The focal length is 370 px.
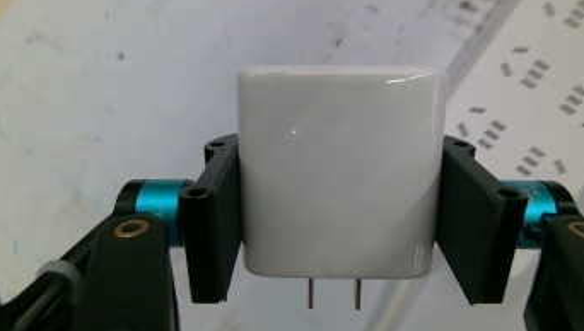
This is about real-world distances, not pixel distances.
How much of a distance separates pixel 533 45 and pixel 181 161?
0.732 feet

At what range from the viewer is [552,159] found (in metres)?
0.197

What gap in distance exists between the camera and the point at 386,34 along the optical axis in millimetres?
239

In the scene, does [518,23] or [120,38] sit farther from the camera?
[120,38]

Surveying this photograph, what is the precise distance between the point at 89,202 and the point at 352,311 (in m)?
0.187

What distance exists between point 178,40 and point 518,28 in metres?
0.212

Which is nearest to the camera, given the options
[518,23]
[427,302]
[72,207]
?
[518,23]

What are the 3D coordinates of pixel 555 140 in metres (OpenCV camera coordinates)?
(0.145, -0.014, 0.197)

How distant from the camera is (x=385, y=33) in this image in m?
0.240

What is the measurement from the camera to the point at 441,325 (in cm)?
22.5

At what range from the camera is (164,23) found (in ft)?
0.837

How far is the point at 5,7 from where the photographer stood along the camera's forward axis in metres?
0.268

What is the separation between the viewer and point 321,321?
0.233 meters

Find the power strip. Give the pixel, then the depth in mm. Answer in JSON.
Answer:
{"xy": [571, 63], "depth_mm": 199}

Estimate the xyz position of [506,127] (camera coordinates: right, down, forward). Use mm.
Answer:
(119, -21, 200)

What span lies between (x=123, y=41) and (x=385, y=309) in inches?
9.78

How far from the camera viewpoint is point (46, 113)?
260 mm
